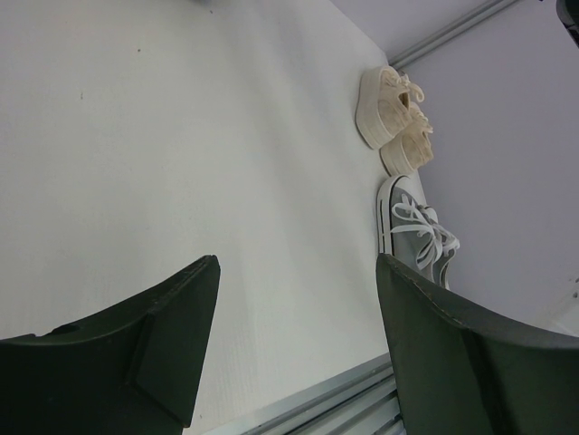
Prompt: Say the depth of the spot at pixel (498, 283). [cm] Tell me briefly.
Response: Roughly 78.4 centimetres from the viewpoint.

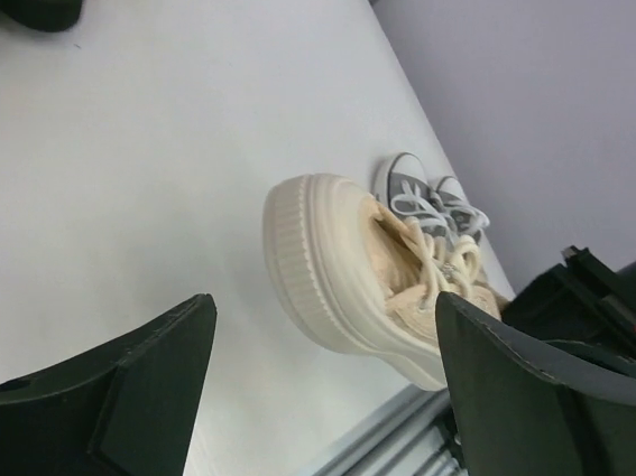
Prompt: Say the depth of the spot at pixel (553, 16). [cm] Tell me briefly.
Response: Roughly 71.4 centimetres from the viewpoint.

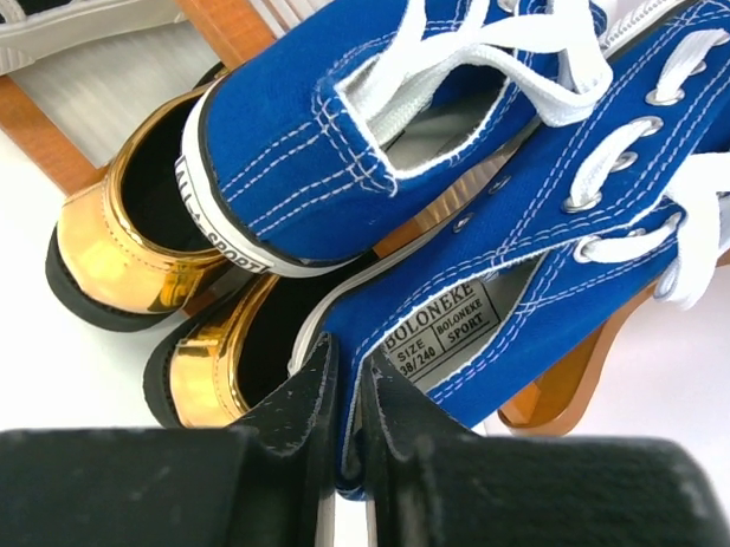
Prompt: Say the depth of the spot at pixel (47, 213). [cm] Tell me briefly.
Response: Roughly 25.4 centimetres from the viewpoint.

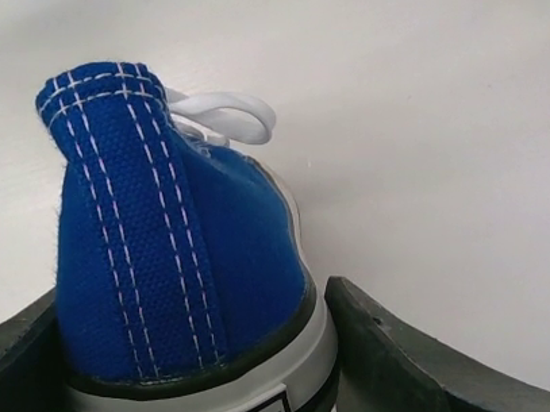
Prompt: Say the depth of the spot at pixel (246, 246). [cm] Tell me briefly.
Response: Roughly 9.8 centimetres from the viewpoint.

